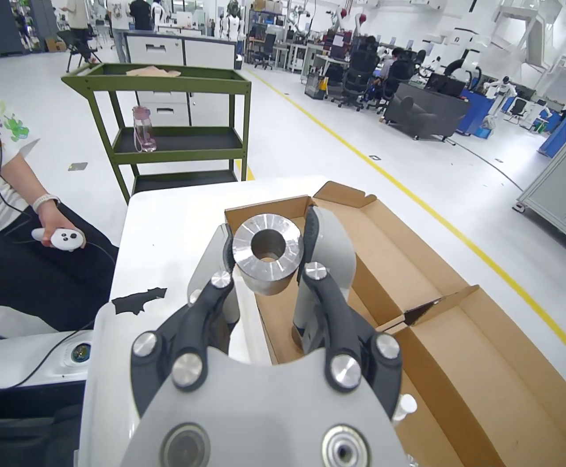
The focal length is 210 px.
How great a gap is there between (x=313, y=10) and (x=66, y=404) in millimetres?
6812

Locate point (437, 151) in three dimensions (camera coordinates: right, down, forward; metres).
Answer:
(2.227, -1.007, 2.751)

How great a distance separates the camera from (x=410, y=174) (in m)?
2.14

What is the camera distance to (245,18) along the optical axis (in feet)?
14.17

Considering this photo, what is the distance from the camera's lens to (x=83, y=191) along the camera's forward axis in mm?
1437

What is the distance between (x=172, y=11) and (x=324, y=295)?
18.711 feet

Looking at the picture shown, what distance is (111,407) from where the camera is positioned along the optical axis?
0.26 m

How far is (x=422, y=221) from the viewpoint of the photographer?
5.198 ft

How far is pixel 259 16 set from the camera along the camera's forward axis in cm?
438.2

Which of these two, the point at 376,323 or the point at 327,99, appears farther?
the point at 327,99

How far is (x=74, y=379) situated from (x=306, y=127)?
297.0 cm

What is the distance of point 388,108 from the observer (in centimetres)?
331.7

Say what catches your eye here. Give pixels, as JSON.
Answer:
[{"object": "silver metal ring", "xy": [267, 254]}]

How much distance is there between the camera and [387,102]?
3762 mm

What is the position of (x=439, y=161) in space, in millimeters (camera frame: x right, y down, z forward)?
(2048, -794, 2499)

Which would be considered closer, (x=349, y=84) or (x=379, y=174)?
(x=379, y=174)

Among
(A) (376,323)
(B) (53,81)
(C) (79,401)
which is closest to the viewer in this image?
(A) (376,323)

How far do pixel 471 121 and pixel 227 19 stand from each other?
4868 millimetres
